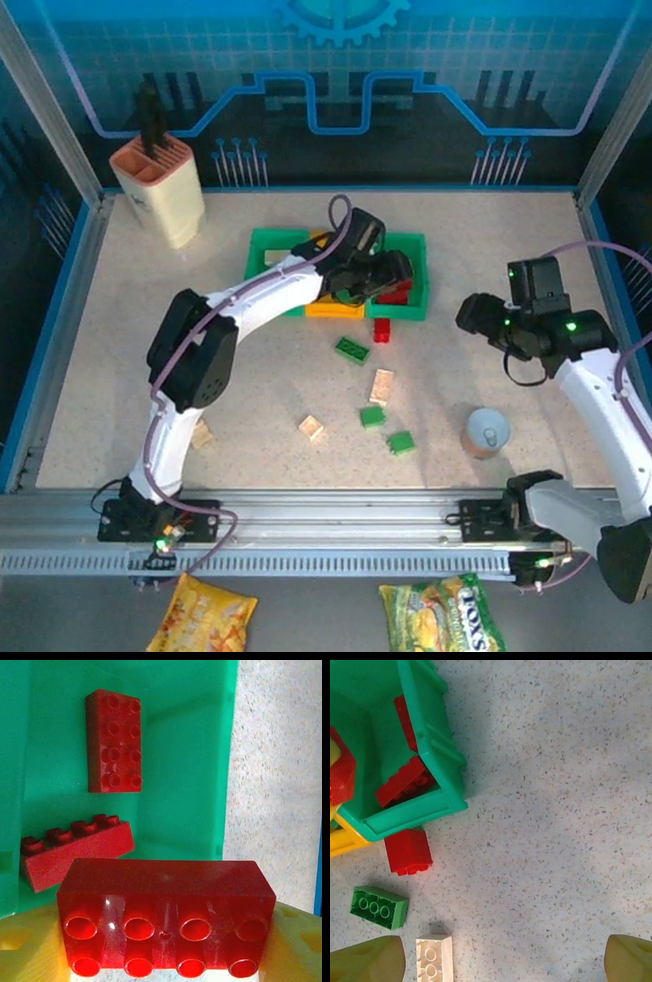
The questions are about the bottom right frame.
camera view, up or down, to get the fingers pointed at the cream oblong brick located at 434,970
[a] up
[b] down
b

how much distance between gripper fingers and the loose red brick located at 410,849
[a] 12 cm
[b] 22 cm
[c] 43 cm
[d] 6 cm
b

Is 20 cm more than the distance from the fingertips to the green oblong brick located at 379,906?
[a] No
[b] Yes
a

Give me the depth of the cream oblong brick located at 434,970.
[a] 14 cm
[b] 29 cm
b

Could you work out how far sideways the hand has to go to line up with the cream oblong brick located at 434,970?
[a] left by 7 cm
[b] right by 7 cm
a

